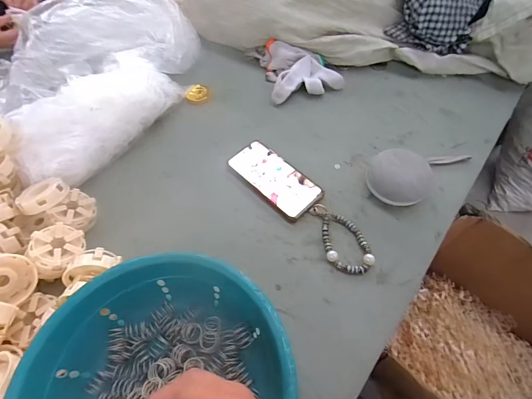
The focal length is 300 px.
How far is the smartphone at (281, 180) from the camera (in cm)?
50.2
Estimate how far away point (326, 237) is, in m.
0.43
